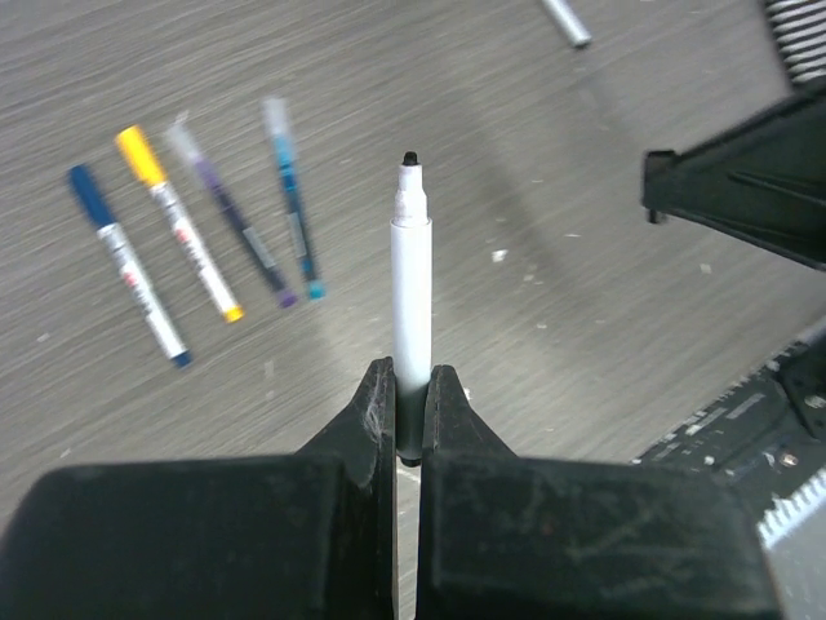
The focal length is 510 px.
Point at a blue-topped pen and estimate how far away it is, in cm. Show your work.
Position in the image: (274, 109)
Opposite edges: (271, 96), (316, 298)
Span in the image = √((316 − 271)² + (298 − 96)²) = 207 px
True span ≈ 14.3 cm
Distance = focal length × true span / span in the image = 510 × 14.3 / 207 = 35.2 cm
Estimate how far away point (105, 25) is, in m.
0.33
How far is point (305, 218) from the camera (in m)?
0.35
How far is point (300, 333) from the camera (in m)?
0.34
